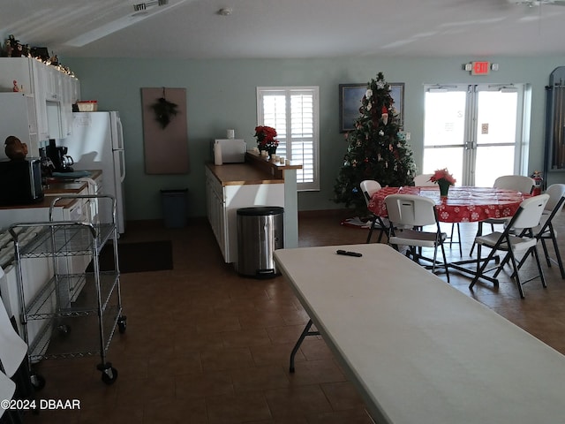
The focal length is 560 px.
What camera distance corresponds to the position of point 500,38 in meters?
7.47

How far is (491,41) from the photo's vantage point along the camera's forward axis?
7676 mm

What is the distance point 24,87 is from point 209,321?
110 inches

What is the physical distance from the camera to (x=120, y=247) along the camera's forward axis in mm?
6914

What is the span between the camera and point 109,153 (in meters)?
7.14

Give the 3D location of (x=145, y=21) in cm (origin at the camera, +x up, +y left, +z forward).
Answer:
(196, 142, 574)

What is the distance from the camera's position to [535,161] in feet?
30.3

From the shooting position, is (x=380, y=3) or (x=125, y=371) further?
(x=380, y=3)

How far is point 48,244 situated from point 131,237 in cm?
393

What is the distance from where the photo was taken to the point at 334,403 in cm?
301

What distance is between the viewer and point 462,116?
9.05 metres

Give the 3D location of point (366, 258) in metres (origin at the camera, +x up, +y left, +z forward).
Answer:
(-0.25, -0.45, 2.96)

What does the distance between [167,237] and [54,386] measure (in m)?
4.23

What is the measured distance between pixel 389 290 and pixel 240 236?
123 inches

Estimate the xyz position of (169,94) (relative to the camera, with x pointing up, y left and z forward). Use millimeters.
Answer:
(1699, 1622, 8023)

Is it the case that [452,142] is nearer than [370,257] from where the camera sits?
No

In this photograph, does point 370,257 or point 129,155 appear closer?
point 370,257

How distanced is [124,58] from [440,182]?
4.92m

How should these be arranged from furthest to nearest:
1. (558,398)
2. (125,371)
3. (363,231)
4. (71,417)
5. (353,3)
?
(363,231) → (353,3) → (125,371) → (71,417) → (558,398)

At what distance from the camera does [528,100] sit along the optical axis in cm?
915

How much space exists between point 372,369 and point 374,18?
4.98 metres

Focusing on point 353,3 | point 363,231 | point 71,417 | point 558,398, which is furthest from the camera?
point 363,231

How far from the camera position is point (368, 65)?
8.51 meters
